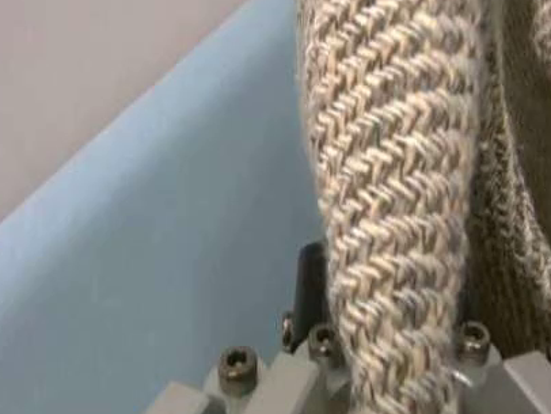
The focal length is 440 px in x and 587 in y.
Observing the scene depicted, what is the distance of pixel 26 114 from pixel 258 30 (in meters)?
0.306

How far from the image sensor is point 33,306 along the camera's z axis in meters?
0.478

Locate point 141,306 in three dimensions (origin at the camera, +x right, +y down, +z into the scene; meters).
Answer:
(-0.157, 0.090, 0.543)

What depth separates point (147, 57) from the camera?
0.649m

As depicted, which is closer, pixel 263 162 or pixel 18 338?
pixel 18 338

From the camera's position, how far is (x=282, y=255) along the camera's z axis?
0.680 m

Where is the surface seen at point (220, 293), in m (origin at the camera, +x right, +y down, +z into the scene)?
(-0.073, 0.090, 0.611)

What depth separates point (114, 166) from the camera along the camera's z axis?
0.543 m

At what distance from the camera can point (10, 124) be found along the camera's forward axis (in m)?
0.554

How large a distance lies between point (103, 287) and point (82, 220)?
60 millimetres

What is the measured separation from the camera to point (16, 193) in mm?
570

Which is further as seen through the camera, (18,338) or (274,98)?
(274,98)

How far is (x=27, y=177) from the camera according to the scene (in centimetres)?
57.6

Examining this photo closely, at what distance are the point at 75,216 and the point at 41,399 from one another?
0.487ft

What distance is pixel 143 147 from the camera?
0.559 m

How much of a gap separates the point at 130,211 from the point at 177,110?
0.382 ft
